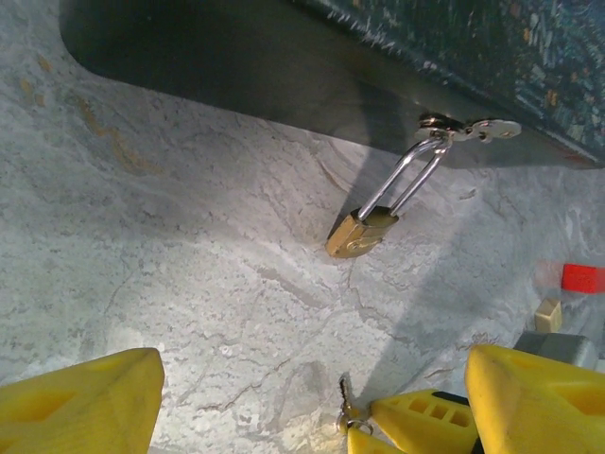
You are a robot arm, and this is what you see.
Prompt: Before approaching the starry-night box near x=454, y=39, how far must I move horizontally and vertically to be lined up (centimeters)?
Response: Right 3.6 cm; up 7.4 cm

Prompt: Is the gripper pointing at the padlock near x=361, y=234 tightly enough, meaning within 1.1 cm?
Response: No

